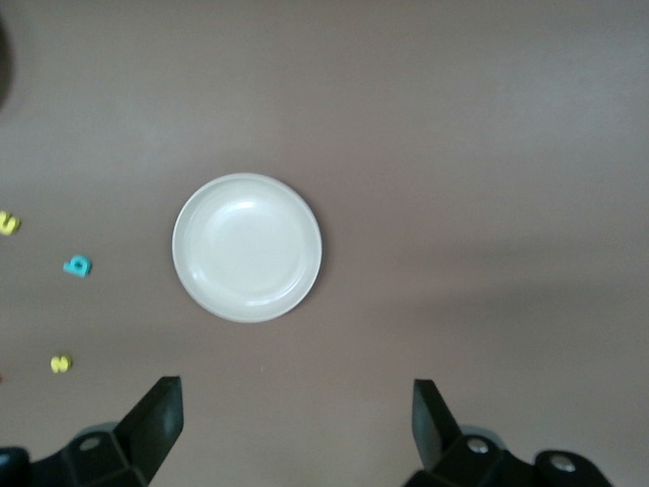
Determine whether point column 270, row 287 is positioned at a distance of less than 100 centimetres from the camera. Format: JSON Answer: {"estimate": true}
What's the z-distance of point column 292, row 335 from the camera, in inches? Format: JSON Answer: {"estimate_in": 22.3}
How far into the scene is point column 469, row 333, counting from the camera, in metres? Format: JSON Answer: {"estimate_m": 0.559}
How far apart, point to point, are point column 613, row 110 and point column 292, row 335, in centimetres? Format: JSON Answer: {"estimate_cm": 52.1}
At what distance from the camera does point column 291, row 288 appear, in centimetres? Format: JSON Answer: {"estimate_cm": 54.3}
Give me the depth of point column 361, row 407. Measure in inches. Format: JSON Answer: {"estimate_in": 23.0}
